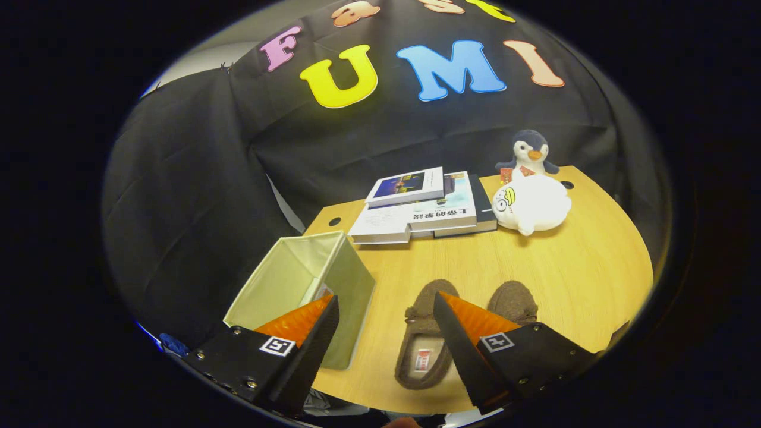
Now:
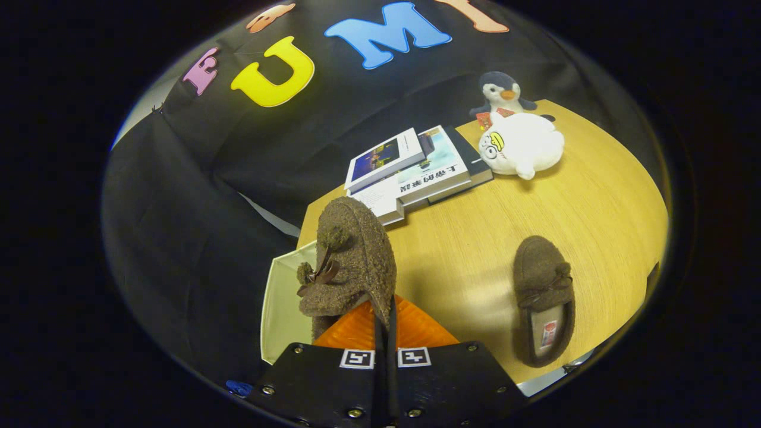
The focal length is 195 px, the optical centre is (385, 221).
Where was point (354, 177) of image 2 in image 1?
[376, 195]
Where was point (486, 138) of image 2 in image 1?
[501, 192]
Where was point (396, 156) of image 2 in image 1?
[419, 187]
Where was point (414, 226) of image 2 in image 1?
[414, 252]
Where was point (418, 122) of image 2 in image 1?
[449, 163]
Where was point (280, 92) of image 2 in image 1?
[340, 96]
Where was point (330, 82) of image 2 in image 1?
[386, 102]
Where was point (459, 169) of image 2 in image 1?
[469, 212]
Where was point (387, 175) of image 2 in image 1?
[406, 201]
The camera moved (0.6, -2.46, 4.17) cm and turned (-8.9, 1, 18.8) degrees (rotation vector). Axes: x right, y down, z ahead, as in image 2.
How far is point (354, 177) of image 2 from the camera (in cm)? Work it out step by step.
In image 1: (376, 195)
Lens distortion: too large to triangulate
Depth ~ 51.2 cm
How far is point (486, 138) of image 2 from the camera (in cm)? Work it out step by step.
In image 1: (501, 192)
Lens distortion: too large to triangulate
Depth ~ 34.1 cm
